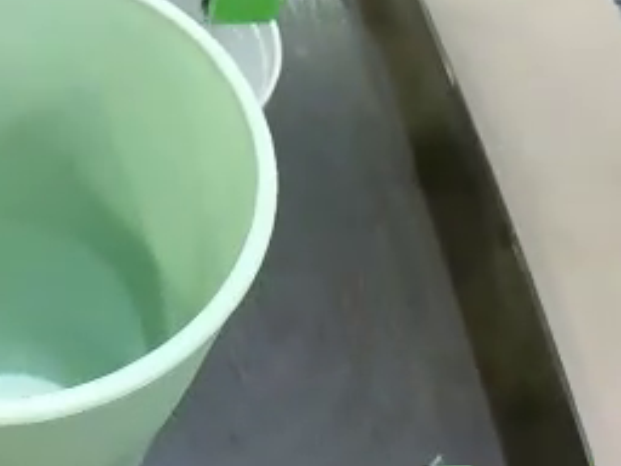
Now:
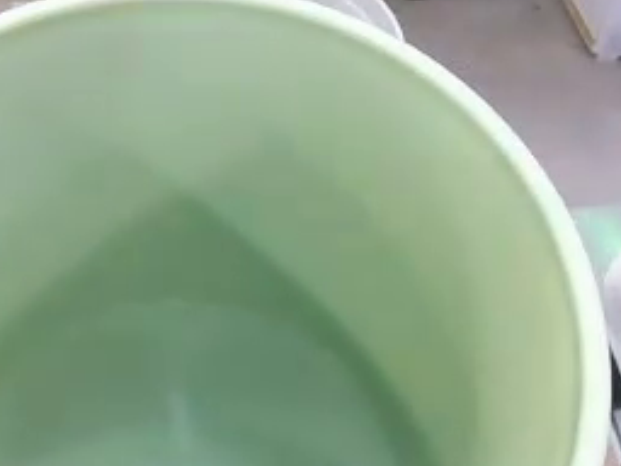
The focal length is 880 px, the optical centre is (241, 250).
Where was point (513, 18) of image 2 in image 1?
out of view
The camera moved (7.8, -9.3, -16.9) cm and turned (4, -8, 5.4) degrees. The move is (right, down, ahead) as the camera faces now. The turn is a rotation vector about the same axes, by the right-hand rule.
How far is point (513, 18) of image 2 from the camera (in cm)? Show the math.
In image 1: out of view, so can't triangulate
Depth by eye: about 220.9 cm
